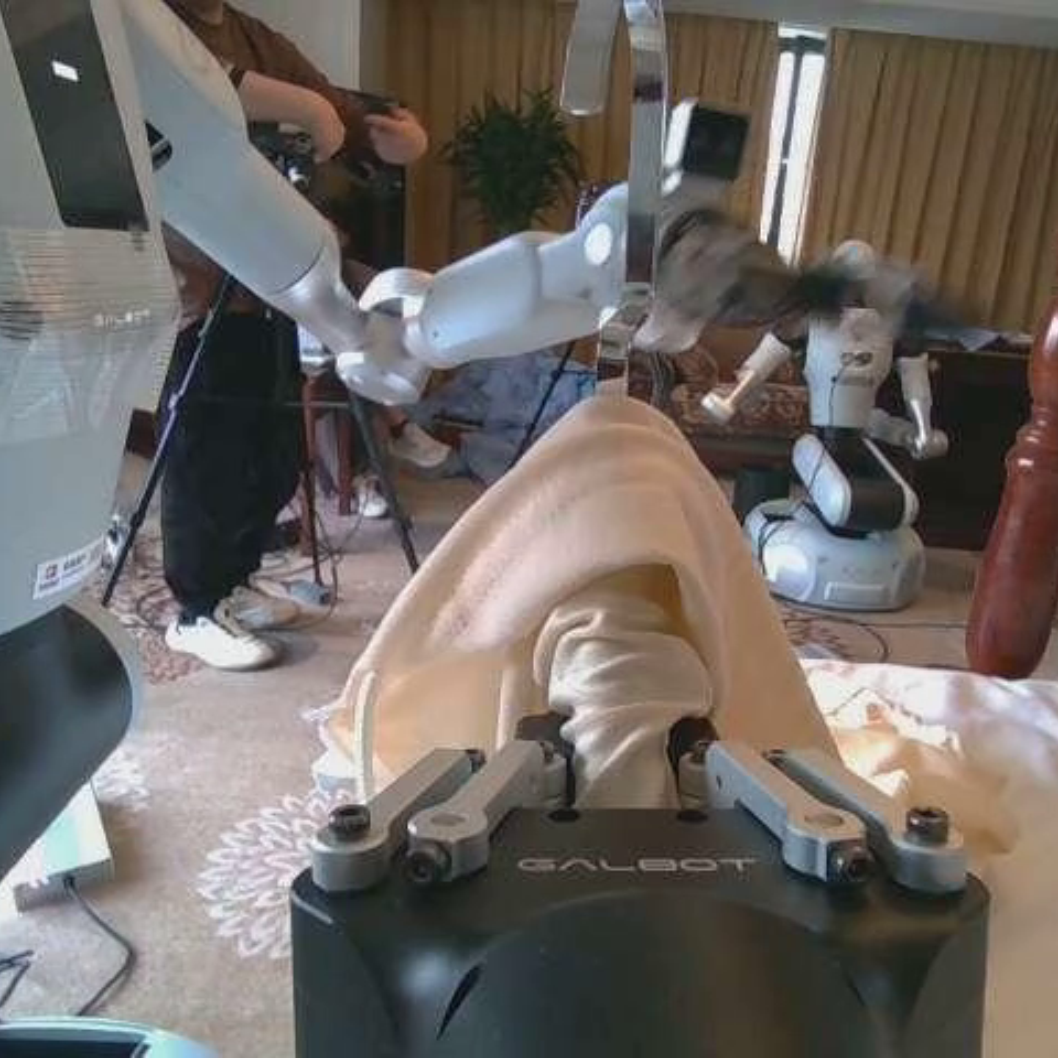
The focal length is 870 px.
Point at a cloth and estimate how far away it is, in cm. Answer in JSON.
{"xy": [234, 452], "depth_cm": 186.0}
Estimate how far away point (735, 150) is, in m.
0.527
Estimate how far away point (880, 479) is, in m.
2.628
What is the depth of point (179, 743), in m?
1.723
